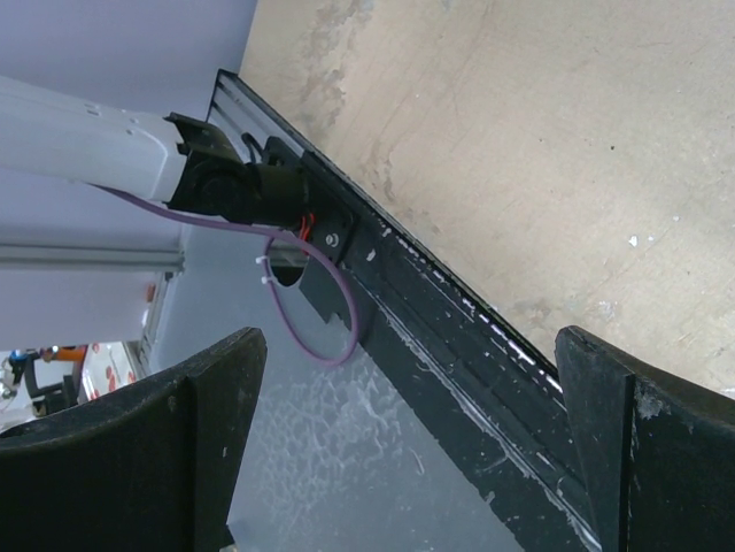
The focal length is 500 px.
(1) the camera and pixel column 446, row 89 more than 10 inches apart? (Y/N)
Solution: Y
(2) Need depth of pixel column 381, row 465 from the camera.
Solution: approximately 45.0 centimetres
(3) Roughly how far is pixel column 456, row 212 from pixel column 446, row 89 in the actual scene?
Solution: approximately 10.2 centimetres
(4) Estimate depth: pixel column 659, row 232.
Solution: approximately 27.2 centimetres
